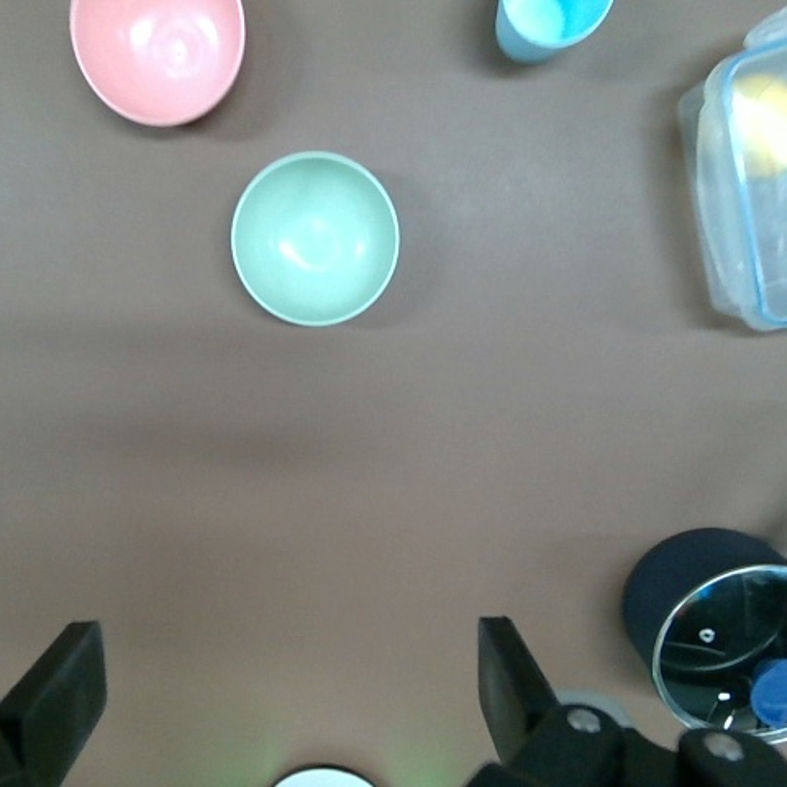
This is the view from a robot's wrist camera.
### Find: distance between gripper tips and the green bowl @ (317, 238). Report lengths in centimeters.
about 43.7 cm

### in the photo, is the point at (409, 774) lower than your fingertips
yes

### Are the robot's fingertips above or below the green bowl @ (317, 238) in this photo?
below

